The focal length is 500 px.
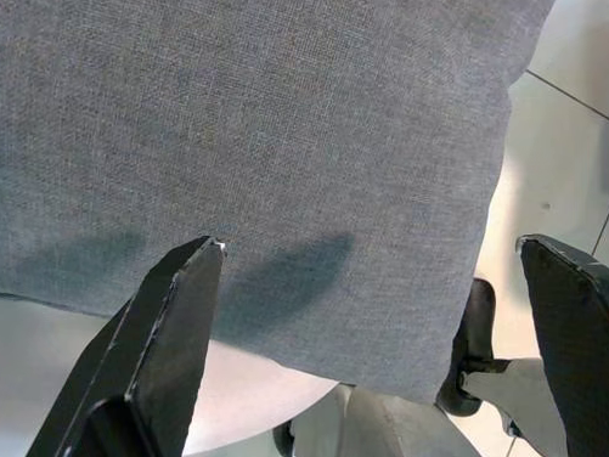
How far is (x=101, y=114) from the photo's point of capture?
0.143m

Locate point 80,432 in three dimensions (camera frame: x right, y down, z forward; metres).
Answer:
(-0.028, 0.025, 0.065)

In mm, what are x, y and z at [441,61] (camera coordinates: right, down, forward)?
(46, -57, 163)

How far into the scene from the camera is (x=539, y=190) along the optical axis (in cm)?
71.1

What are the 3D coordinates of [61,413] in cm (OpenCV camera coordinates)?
(-3.2, 2.4, 6.7)

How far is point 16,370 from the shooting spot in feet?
0.714

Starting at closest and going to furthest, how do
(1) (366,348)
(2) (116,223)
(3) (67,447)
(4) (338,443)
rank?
(3) (67,447)
(2) (116,223)
(1) (366,348)
(4) (338,443)

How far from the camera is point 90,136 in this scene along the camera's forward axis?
14.5cm

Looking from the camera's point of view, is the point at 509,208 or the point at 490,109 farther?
the point at 509,208

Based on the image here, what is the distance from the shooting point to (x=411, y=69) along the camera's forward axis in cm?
15.9

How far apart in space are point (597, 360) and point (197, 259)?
0.236ft

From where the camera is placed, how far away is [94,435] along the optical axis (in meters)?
0.067

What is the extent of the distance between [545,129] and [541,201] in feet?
0.350

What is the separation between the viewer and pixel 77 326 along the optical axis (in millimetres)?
209

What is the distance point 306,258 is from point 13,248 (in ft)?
0.317

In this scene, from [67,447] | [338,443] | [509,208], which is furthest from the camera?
[509,208]

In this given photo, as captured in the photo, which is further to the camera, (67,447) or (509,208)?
(509,208)

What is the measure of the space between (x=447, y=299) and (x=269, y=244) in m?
0.085

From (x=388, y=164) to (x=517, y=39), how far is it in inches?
2.77

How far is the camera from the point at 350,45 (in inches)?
5.96

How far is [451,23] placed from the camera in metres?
0.160

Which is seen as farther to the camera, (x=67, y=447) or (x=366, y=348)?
(x=366, y=348)

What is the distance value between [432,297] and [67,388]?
0.153 m
